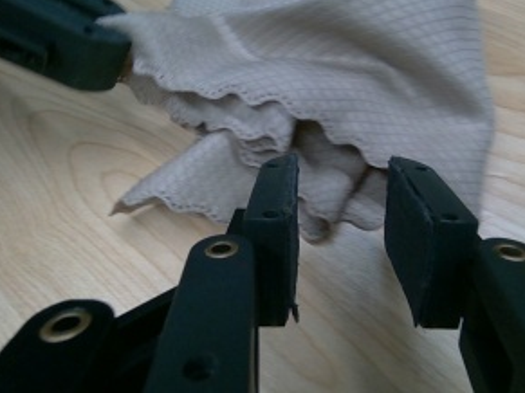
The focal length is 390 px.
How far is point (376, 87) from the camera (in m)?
0.115
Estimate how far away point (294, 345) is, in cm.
10.4
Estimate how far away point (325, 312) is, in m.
0.108
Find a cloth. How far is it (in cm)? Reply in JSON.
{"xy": [307, 58], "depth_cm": 11.8}
